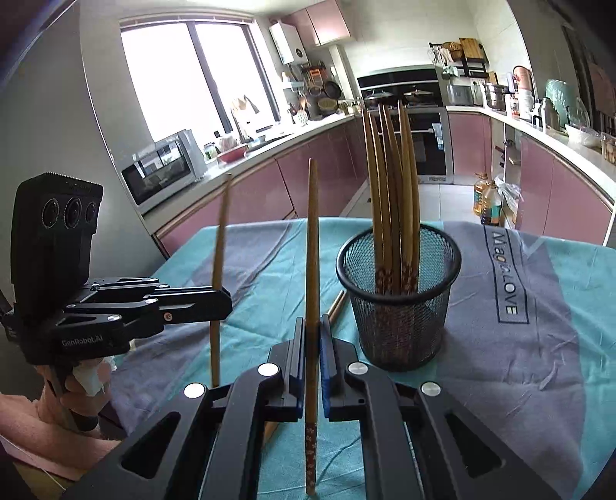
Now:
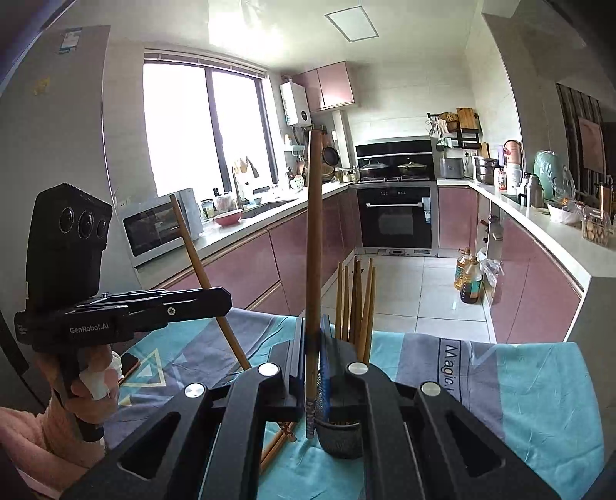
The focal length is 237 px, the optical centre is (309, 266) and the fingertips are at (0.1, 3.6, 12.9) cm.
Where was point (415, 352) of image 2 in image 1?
[461, 238]
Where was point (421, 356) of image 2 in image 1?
[468, 242]
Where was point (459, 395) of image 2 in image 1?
[520, 283]
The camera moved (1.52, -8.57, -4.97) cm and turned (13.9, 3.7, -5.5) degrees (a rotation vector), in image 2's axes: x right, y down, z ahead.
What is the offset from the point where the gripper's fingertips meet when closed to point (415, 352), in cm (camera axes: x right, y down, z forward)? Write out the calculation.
Match in image 1: (461, 238)
Lens distortion: too large to triangulate
Depth ≈ 32.2 cm
Right of the camera ≈ 16.3 cm
Down from the camera ≈ 13.3 cm
From the fingertips = (right, down, depth) − fingertips = (16.3, 13.3, 32.2) − (0.1, 3.6, 12.9) = (16.2, 9.7, 19.3) cm
Between the fingers? no
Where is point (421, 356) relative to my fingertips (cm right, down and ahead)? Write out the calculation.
Match in image 1: (468, 242)
Lens distortion: too large to triangulate
Depth ≈ 31.3 cm
Right of the camera ≈ 17.0 cm
Down from the camera ≈ 13.7 cm
From the fingertips = (right, down, depth) − fingertips = (17.0, 13.7, 31.3) − (0.1, 3.6, 12.9) = (16.9, 10.1, 18.4) cm
Between the fingers? no
